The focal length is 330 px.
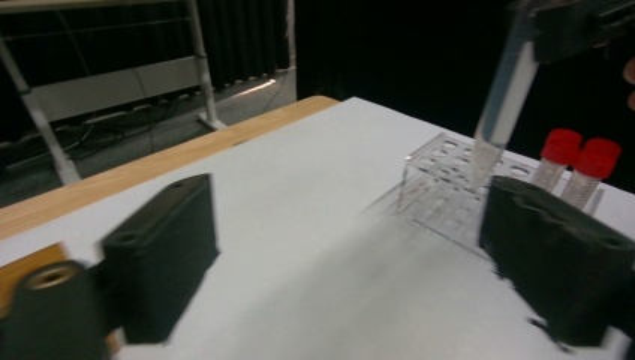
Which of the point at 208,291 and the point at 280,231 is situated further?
the point at 280,231

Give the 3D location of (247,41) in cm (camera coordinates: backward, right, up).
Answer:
(-231.9, -49.8, 99.5)

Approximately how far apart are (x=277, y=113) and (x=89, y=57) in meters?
1.541

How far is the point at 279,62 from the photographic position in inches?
102.55

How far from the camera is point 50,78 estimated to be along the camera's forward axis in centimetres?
150.8

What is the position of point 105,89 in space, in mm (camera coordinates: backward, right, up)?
(-1482, -974, 419)

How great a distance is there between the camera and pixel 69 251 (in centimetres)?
31.3

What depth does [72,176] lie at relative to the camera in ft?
4.651

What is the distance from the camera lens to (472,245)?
1.049 ft

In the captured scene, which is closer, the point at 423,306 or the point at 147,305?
the point at 147,305

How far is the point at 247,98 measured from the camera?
7.329ft

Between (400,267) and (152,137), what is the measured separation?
5.904 feet

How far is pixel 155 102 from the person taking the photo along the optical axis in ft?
6.874

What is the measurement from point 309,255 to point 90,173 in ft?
5.166

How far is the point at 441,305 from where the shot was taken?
0.888 feet

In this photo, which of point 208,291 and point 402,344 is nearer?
point 402,344

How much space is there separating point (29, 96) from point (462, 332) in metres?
1.670
